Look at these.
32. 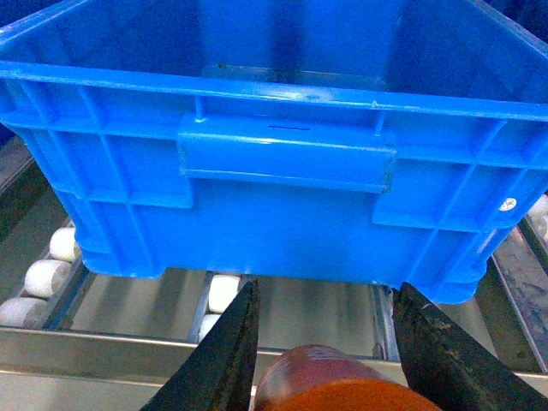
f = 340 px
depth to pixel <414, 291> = 0.09 m.
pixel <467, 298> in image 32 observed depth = 0.25 m.
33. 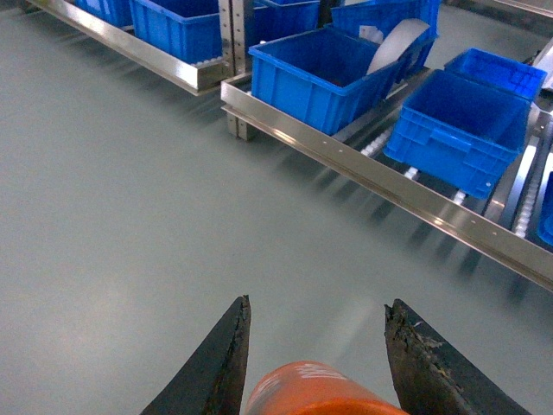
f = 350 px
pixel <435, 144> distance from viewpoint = 0.95 m.
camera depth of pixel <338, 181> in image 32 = 0.17 m.
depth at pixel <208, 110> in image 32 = 0.16 m.
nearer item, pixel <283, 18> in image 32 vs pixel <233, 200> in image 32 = Pixel <233, 200> in image 32.
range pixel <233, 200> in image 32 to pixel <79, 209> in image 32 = 0.11 m.
